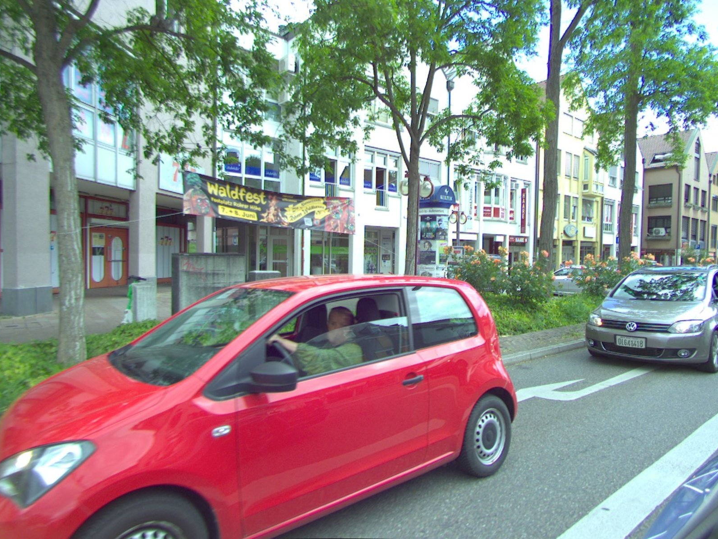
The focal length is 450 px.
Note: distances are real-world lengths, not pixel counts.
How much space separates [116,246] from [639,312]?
55.6 feet

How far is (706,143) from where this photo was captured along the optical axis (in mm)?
51327

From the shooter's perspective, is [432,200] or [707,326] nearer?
[707,326]

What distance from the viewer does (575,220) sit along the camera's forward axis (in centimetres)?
3734

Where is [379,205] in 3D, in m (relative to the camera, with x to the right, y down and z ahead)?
(1.04, -3.22, 23.12)

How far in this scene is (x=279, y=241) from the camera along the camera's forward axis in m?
27.7

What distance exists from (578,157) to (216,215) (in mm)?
37808

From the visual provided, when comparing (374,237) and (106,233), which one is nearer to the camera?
(106,233)

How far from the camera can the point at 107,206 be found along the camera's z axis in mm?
16318

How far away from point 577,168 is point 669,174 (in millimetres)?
18751

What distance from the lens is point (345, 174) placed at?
2276cm

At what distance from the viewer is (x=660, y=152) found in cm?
5036

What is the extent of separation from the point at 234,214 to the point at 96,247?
12317 mm

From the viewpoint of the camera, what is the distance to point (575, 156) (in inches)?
1445

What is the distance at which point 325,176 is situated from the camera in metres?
20.9

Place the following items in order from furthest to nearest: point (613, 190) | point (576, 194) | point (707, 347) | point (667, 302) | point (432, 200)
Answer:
point (613, 190) → point (576, 194) → point (432, 200) → point (667, 302) → point (707, 347)

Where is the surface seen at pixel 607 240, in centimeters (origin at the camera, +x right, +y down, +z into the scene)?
(2255, -257, 4154)

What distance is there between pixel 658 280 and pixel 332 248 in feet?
56.6

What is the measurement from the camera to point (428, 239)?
1605 cm

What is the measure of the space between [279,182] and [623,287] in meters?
15.5

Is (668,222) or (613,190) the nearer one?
(613,190)

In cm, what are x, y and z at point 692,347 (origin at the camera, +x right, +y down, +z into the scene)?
(477, 108, 663)

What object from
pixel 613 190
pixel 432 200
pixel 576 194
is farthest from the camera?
pixel 613 190
